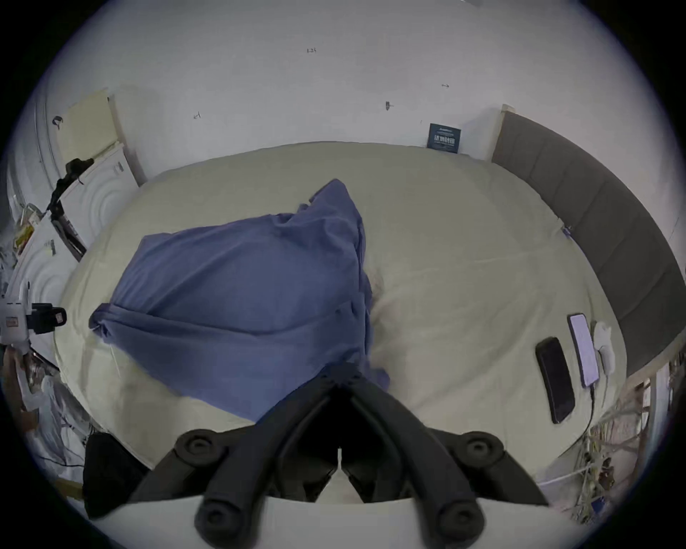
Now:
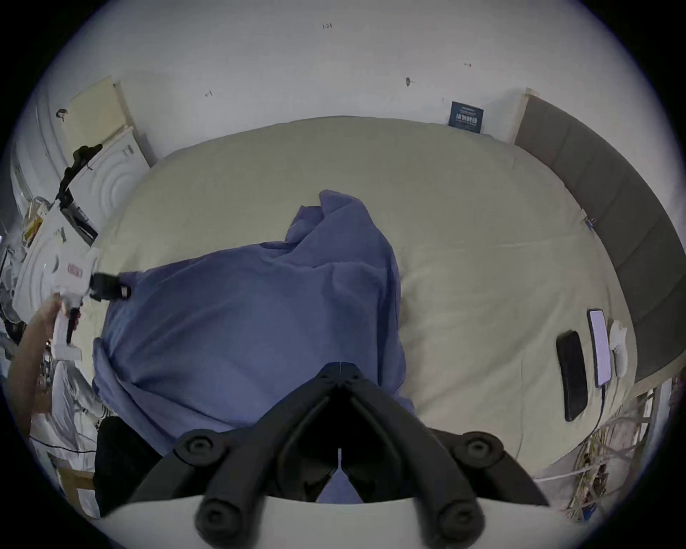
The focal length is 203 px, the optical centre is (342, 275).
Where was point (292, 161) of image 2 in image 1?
[275, 187]
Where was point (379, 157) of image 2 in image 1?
[359, 181]
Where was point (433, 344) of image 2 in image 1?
[411, 358]
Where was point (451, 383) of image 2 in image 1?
[431, 394]
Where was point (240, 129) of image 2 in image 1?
[227, 152]
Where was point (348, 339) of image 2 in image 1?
[329, 356]
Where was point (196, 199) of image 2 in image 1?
[184, 223]
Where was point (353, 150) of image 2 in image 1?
[334, 175]
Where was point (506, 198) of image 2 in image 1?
[481, 214]
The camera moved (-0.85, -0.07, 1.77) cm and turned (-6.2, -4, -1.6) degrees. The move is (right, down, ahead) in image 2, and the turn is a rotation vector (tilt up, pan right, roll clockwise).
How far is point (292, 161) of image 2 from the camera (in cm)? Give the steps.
In image 1: (275, 187)
Lens distortion: too large to triangulate
Depth by eye ≈ 47.0 cm
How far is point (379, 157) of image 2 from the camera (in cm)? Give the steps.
In image 1: (359, 181)
Lens distortion: too large to triangulate
Depth by eye ≈ 46.1 cm
